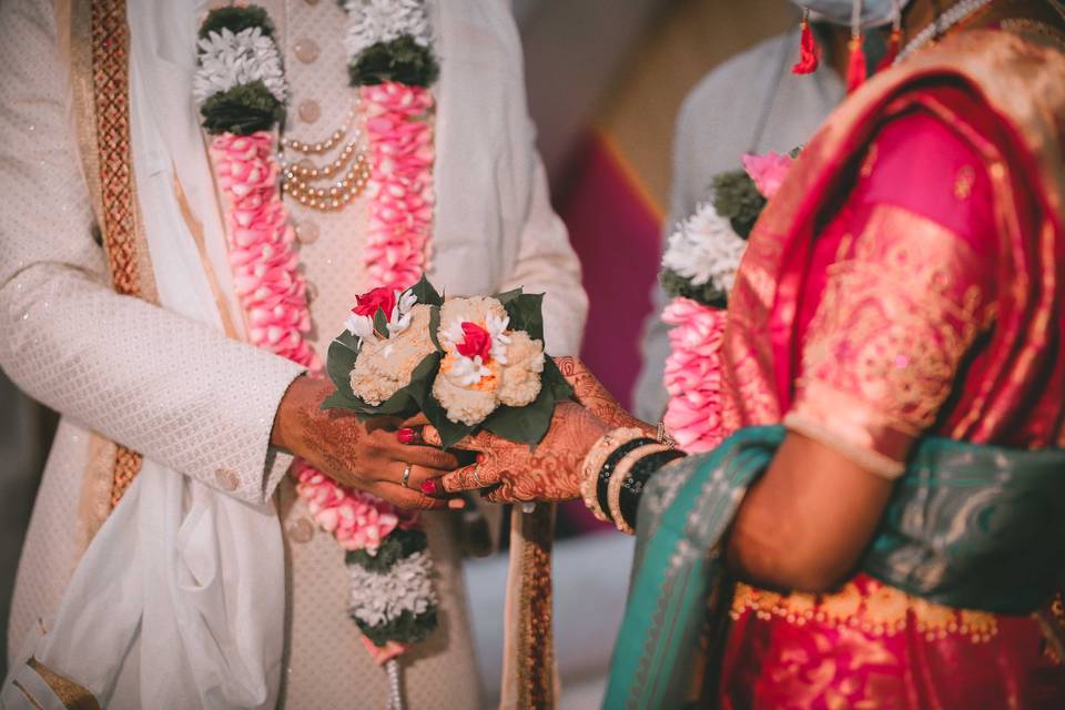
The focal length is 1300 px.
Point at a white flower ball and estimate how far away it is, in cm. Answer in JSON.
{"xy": [392, 358], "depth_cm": 138.1}
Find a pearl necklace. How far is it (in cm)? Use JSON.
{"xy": [326, 171], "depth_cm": 163.9}
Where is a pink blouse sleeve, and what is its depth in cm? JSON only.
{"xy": [898, 294], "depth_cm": 111.1}
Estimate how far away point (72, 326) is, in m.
1.535
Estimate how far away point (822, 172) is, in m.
1.177
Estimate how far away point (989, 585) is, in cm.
118.7
